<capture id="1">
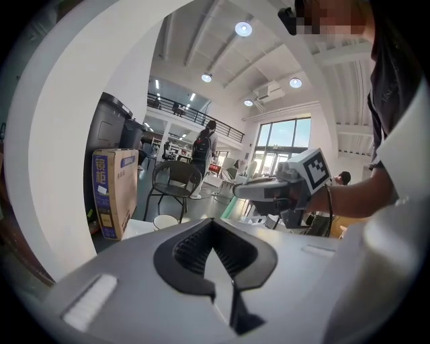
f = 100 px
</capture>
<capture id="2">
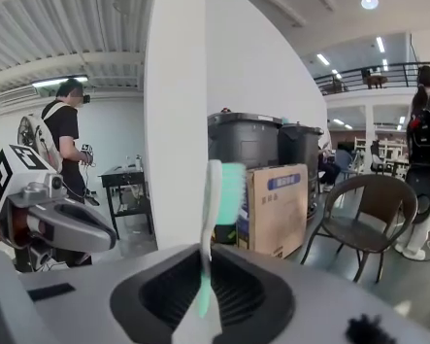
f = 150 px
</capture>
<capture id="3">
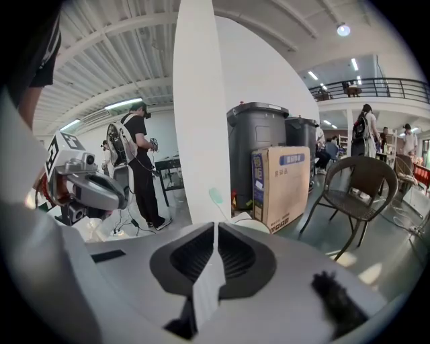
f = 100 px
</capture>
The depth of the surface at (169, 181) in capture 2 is fifty-five centimetres.
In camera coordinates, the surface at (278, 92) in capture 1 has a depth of three hundred ninety-two centimetres.
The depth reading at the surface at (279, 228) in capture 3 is seventy-four centimetres.
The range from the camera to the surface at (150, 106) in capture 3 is two hundred ninety-six centimetres.
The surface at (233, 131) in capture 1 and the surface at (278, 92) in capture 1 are three hundred seventy-two centimetres apart.
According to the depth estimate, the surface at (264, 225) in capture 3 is eighteen centimetres from the camera.
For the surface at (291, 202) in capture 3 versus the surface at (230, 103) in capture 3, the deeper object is the surface at (230, 103) in capture 3.
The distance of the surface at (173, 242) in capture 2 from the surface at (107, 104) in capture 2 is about four hundred eleven centimetres.
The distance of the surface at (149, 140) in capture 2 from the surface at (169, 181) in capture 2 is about seventeen centimetres.
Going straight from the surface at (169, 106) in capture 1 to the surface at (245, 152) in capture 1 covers five hundred seventy-one centimetres.
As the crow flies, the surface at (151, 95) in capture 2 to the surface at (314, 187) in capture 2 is one hundred eighty-three centimetres.
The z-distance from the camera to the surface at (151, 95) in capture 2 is forty-six centimetres.
